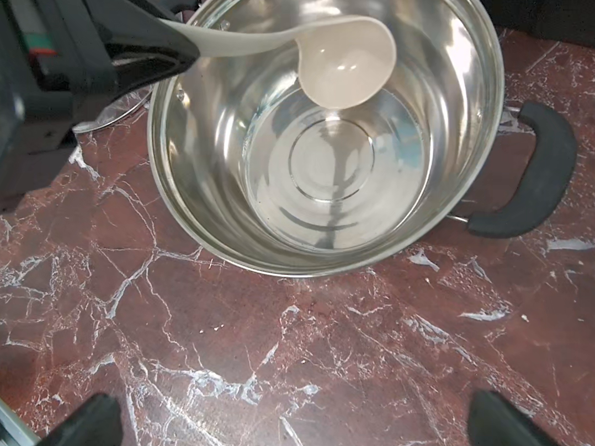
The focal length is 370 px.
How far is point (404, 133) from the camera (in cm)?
35.9
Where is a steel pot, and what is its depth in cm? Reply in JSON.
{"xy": [300, 188], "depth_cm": 37.6}
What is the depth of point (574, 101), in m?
0.333
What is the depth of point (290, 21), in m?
0.348
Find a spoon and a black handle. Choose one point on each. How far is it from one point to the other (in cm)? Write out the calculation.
Spoon: pixel (348, 53), depth ≈ 33.1 cm
Black handle: pixel (550, 167), depth ≈ 20.6 cm
Gap in the image plane ≈ 13.9 cm
Depth gap = 33.1 - 20.6 = 12.5 cm
Total distance = sqrt(gap in the image plane^2 + depth gap^2) = sqrt(13.9^2 + 12.5^2) = 18.7 cm
